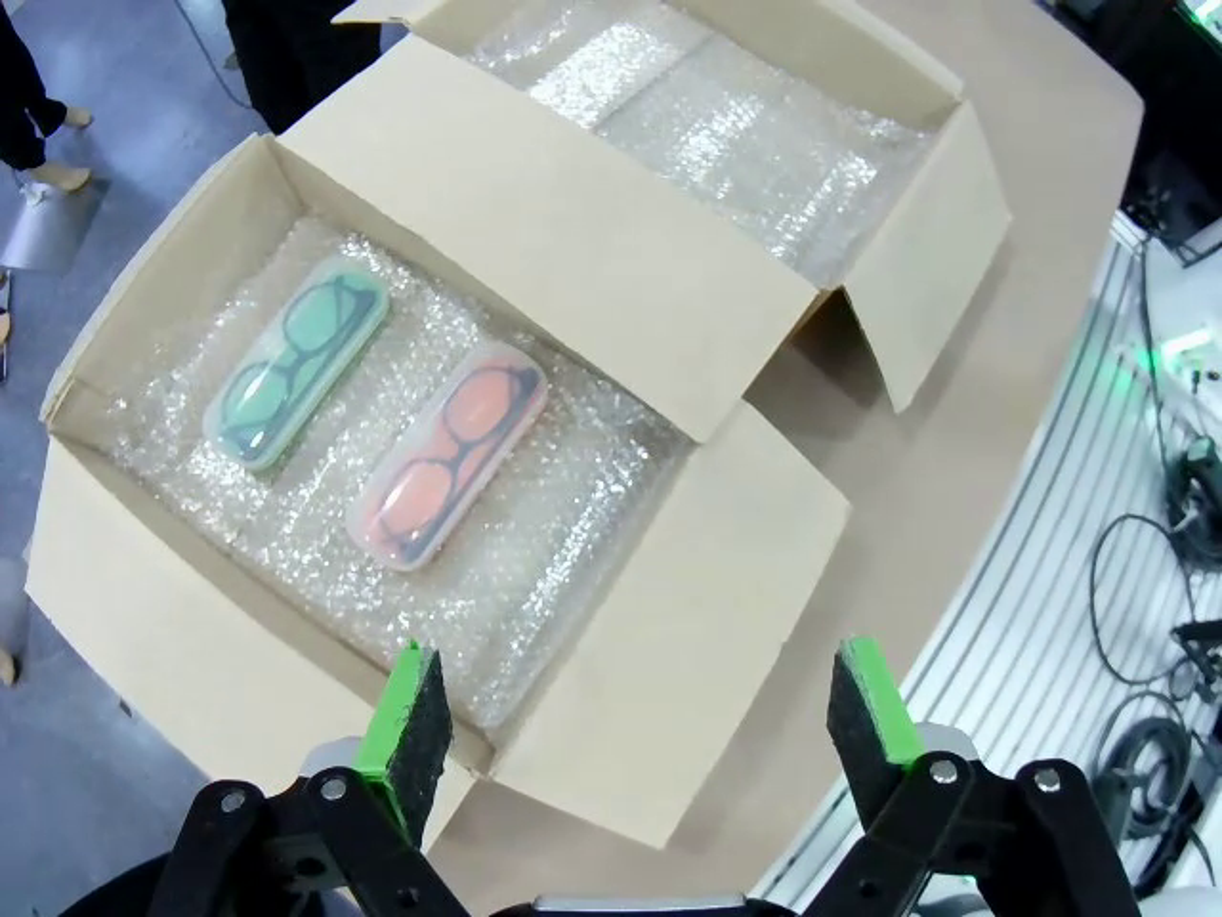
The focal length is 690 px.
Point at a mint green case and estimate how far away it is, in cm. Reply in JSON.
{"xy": [296, 365], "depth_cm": 42.1}
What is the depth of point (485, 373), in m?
0.47
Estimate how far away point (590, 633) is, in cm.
33.3
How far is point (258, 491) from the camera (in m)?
0.44
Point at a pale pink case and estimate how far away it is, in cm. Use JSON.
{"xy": [453, 457], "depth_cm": 45.6}
